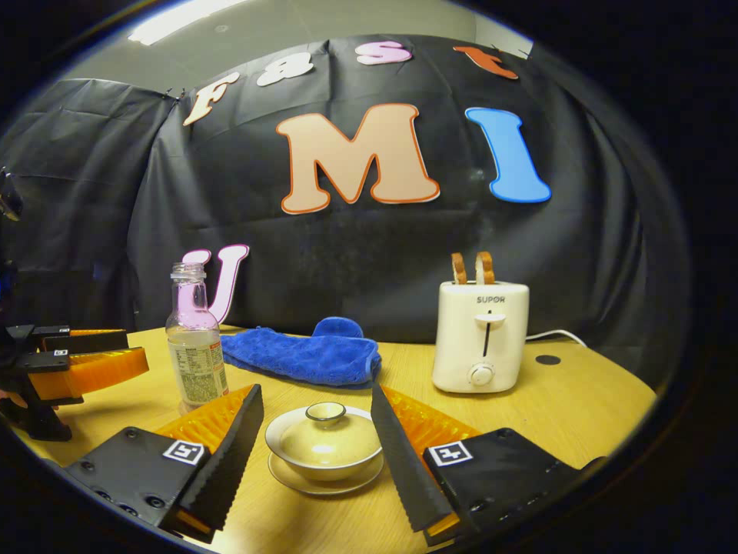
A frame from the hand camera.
How far is the teacup at (324, 446) from where the picture was taken?
Around 12 centimeters.

Report the depth value at the bottle at (197, 346).
Around 20 centimeters.

Estimate the distance from the camera to the white toaster at (480, 335).
Around 29 centimeters.

distance camera the point at (496, 278)
Around 51 centimeters.

how far apart the point at (395, 410) and the bottle at (197, 346)
Around 21 centimeters.

Of the point at (164, 171) and the point at (420, 355), which sits deeper in the scene?
The point at (164, 171).

